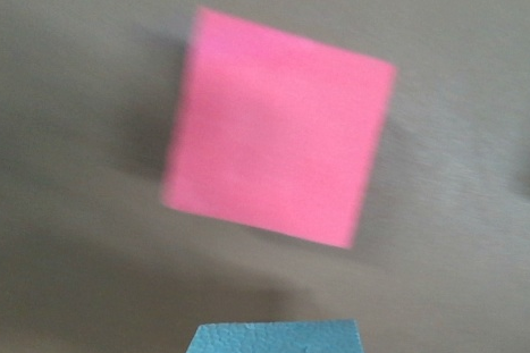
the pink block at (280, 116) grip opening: 6.0 cm
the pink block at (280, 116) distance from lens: 13.2 cm
